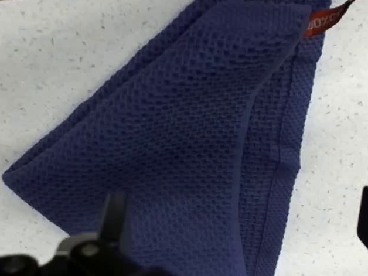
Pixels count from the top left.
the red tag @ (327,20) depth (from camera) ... 26.4 cm.
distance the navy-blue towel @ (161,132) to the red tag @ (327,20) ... 12.1 cm.
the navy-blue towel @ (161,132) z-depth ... 26.8 cm.
